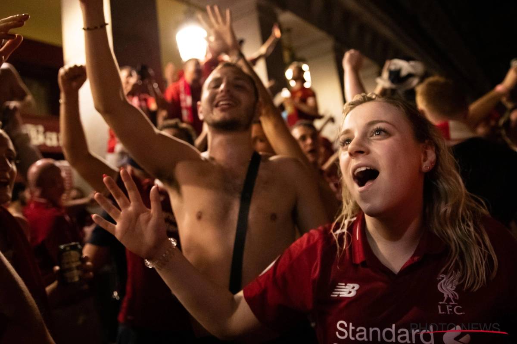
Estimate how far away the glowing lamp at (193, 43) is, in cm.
351.0
